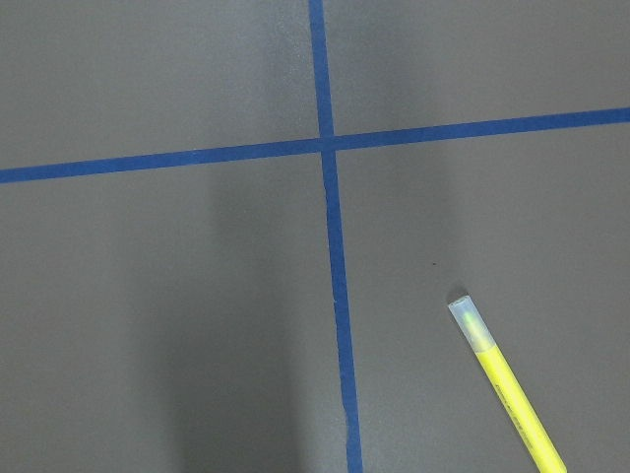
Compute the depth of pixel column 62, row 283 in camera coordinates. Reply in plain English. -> That's 32.4 cm.
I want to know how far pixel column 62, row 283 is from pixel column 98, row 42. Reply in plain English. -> I'd say 17.6 cm.
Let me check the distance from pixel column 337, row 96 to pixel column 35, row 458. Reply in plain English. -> About 33.3 cm.
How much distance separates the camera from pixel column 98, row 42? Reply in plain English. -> Maybe 32.9 cm.
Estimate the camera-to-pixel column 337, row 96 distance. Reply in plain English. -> About 32.0 cm.
